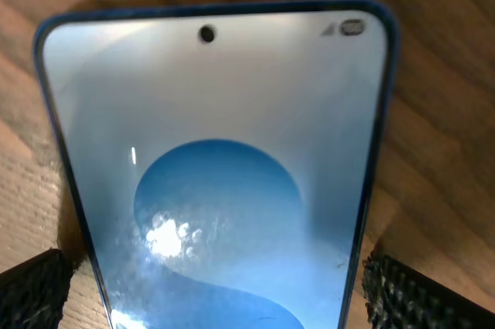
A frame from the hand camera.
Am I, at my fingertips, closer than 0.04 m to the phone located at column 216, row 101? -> No.
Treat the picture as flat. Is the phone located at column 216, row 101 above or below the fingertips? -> Above.
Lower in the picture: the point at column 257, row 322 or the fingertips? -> The point at column 257, row 322.
